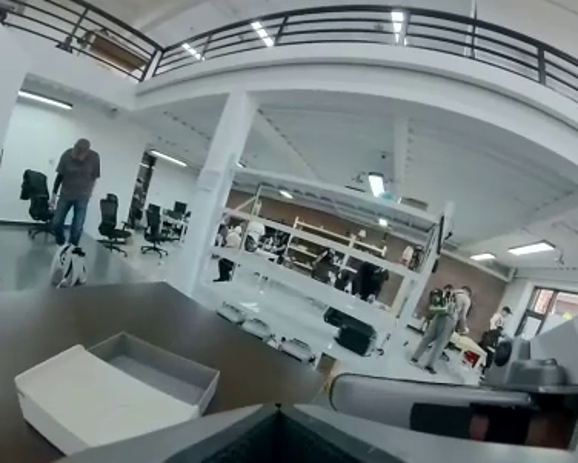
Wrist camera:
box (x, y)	column 93, row 400
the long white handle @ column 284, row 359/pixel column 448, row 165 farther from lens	not in the image
